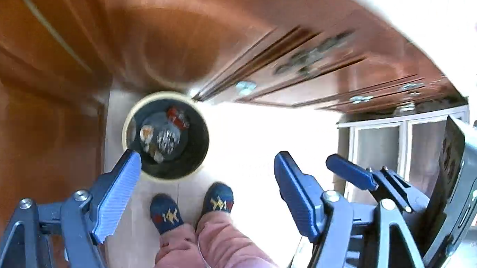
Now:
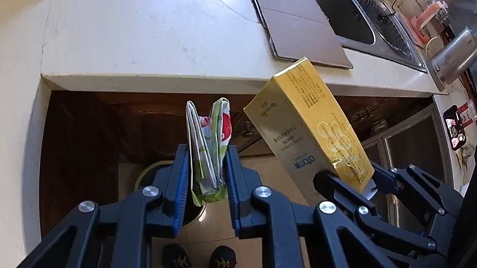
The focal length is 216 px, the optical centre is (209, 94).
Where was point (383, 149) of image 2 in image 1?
[405, 133]
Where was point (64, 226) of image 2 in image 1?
on the gripper
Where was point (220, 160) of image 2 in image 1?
moved
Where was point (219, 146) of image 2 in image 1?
moved
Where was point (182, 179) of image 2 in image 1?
on the gripper
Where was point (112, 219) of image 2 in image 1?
on the gripper
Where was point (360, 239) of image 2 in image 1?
on the gripper
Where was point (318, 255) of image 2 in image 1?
on the gripper
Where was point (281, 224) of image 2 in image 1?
on the gripper
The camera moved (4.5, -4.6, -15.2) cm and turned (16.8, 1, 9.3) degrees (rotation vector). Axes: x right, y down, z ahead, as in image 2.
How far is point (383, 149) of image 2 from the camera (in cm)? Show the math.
Same point in image 1: (405, 133)
Lens distortion: too large to triangulate
Depth ≈ 70.3 cm
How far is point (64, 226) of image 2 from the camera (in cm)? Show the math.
Same point in image 1: it moves with the camera, so can't triangulate
Depth ≈ 5.3 cm
